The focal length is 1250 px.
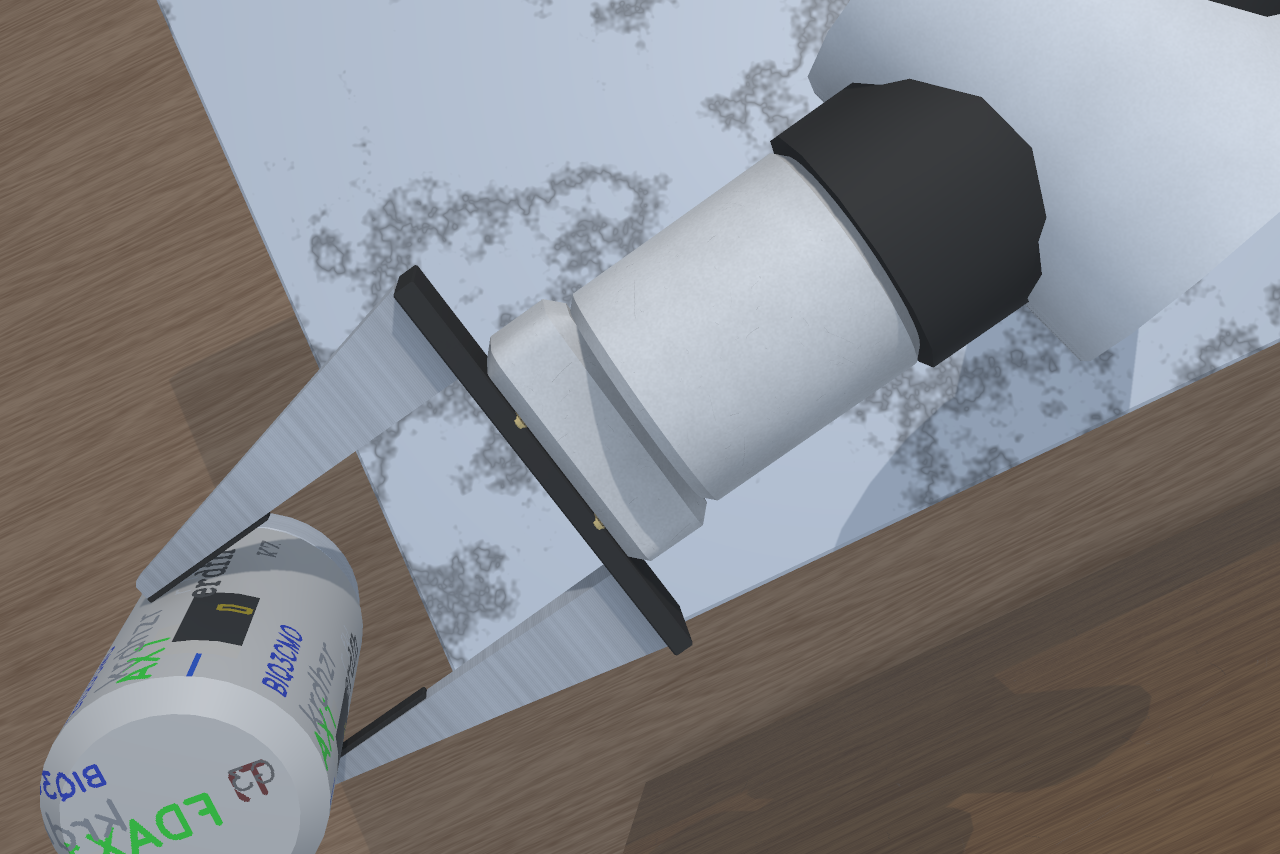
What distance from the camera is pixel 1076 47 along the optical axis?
0.271m

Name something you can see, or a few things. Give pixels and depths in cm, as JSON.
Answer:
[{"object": "jar", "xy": [216, 709], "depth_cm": 27.5}]

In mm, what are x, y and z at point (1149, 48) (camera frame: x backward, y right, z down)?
(-268, 109, -81)

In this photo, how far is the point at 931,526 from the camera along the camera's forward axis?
1.273 m

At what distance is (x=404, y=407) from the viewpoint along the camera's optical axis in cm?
31.3

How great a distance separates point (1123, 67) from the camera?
0.269 metres

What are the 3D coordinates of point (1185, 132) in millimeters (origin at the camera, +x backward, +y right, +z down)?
(-267, 116, -63)

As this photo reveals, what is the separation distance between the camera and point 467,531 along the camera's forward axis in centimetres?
69.4

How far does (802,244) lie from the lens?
0.948 ft

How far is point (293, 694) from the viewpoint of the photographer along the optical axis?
291 millimetres

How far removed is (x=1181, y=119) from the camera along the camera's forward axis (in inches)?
10.50

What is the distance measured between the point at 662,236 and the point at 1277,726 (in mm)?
436

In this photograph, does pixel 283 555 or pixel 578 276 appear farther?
pixel 578 276

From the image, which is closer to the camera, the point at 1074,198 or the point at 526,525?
the point at 1074,198

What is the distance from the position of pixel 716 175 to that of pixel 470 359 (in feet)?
1.401

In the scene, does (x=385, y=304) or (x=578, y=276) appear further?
(x=578, y=276)

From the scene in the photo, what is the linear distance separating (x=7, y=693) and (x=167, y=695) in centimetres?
120.9

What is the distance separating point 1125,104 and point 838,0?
0.470 meters
